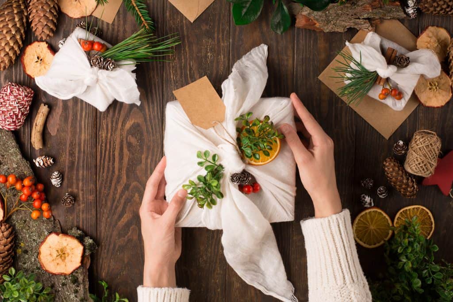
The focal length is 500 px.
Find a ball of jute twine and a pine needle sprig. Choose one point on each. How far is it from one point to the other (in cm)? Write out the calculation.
Ball of jute twine: pixel (422, 153), depth ≈ 81.4 cm
Pine needle sprig: pixel (143, 48), depth ≈ 81.1 cm
Gap in the image plane ≈ 48.7 cm
Depth gap = 81.4 − 81.1 = 0.3 cm
Straight-line distance = √(gap in the image plane² + depth gap²) = √(48.7² + 0.3²) = 48.7 cm
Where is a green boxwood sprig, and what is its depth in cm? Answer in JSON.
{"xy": [206, 181], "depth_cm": 72.6}
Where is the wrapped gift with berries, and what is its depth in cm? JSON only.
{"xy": [101, 67], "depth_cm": 79.6}
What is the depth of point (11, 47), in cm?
81.8
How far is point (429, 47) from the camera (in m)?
0.833
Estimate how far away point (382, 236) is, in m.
0.860
